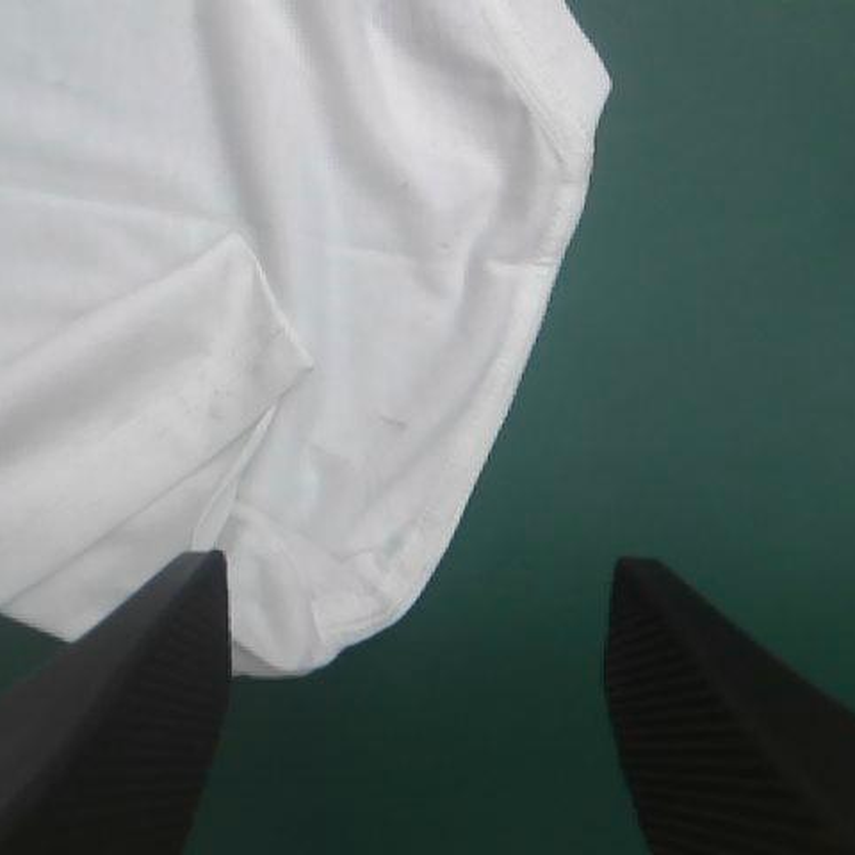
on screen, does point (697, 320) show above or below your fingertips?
Above.
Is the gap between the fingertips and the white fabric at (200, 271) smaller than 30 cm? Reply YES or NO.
YES.
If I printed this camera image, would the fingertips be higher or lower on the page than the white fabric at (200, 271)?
Lower.
